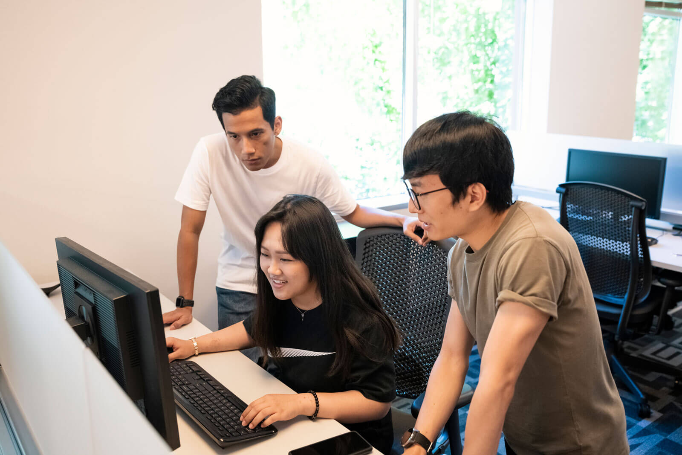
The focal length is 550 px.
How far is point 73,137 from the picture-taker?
2.28 meters

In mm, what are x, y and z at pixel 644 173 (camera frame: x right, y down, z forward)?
(1597, -285, 2895)

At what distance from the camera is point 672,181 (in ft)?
9.68

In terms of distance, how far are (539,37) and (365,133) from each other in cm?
169

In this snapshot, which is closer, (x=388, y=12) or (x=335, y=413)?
(x=335, y=413)

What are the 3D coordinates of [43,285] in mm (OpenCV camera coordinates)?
(-1168, 226, 2162)

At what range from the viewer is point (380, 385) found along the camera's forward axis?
135 centimetres

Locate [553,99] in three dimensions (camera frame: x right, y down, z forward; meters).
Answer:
(1.64, -0.98, 4.24)

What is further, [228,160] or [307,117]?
[307,117]

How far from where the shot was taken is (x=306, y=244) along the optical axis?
4.58 ft

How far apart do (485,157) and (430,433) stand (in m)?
0.60

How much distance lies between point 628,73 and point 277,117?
12.6 feet

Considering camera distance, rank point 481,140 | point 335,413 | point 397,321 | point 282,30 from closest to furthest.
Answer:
1. point 481,140
2. point 335,413
3. point 397,321
4. point 282,30

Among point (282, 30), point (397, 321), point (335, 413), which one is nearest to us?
point (335, 413)

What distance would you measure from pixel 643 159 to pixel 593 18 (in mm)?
1918

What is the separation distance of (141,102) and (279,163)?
0.81 meters

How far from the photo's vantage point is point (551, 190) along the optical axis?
136 inches

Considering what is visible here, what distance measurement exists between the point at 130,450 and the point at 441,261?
41.6 inches

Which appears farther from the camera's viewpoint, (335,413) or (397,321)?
(397,321)

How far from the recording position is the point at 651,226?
3053mm

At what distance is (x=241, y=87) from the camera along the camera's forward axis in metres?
1.78

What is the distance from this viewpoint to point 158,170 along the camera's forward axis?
250 centimetres

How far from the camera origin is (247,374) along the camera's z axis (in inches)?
58.9
